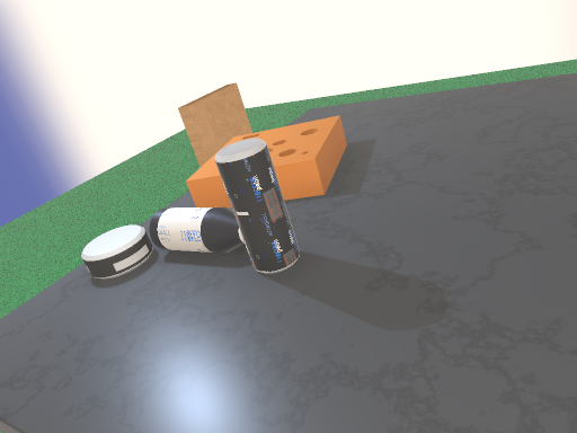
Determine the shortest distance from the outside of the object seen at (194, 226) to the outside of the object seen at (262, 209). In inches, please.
0.2

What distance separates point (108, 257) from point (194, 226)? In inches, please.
4.7

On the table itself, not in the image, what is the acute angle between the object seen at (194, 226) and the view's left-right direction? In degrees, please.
30

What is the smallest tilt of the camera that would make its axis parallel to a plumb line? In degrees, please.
66

